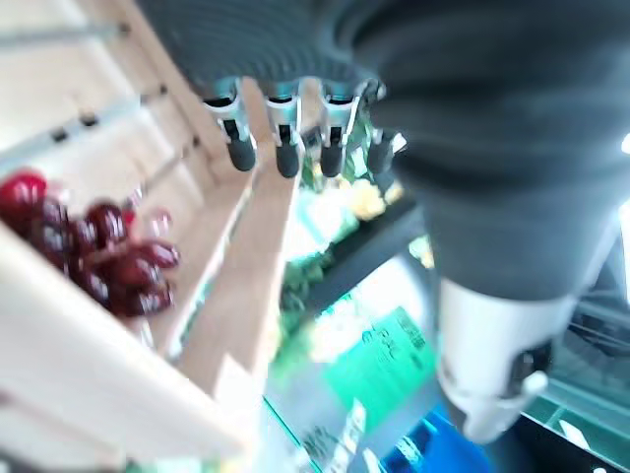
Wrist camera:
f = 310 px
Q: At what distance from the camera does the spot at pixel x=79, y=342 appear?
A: About 98 mm.
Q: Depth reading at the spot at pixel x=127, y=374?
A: About 113 mm.
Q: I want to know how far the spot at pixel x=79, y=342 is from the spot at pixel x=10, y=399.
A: About 52 mm.
